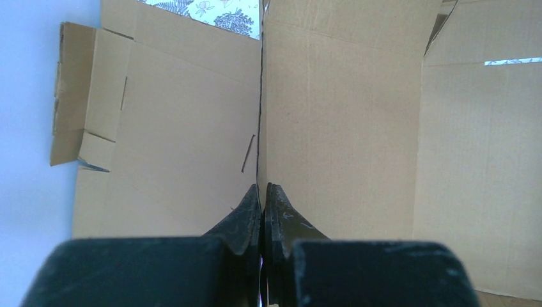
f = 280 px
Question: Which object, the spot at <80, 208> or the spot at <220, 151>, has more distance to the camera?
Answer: The spot at <80, 208>

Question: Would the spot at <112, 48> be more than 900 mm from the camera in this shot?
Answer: No

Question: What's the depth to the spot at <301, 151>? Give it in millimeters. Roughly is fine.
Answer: 313 mm

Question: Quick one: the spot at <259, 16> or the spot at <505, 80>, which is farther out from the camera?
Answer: The spot at <259, 16>

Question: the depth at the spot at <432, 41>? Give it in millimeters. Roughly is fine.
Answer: 303 mm

